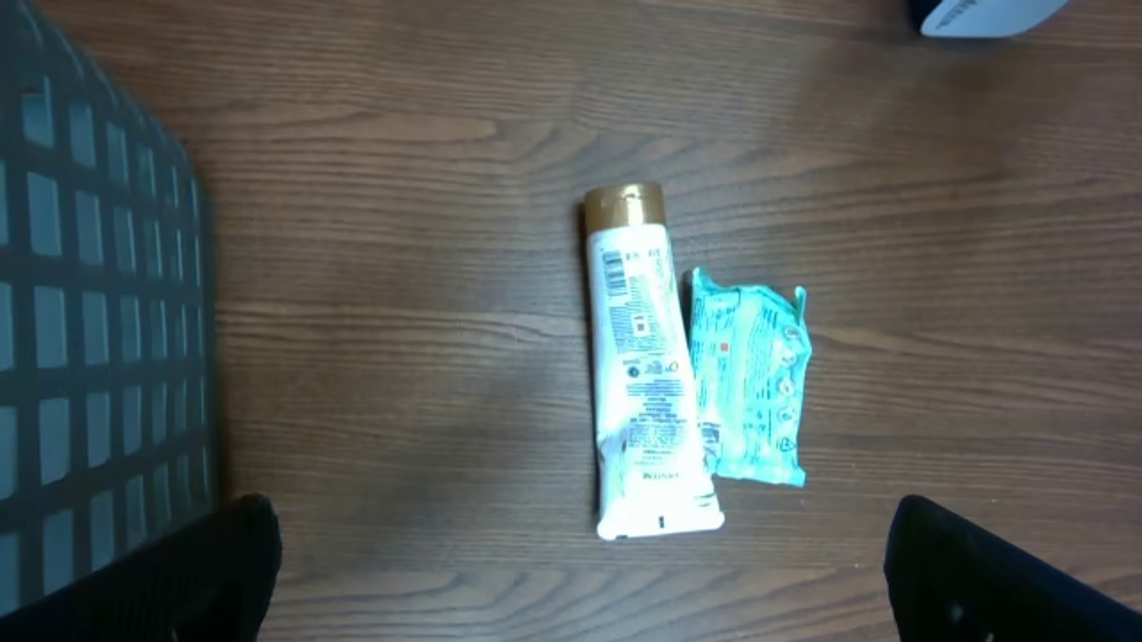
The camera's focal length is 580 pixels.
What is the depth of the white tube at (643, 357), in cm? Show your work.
Physical span ≈ 20.7 cm
Edge pixels: (627, 186), (661, 534)
Span in pixels = √((661 - 627)² + (534 - 186)²) = 350 px
Depth = focal length · physical span / span in pixels = 580 · 20.7 / 350 = 34.3 cm
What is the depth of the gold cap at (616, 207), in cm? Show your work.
Physical span ≈ 4.6 cm
Edge pixels: (585, 212), (663, 201)
Span in pixels = √((663 - 585)² + (212 - 201)²) = 79 px
Depth = focal length · physical span / span in pixels = 580 · 4.6 / 79 = 33.8 cm
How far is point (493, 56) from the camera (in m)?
0.369
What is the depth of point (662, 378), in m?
0.335
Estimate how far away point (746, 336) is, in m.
0.356
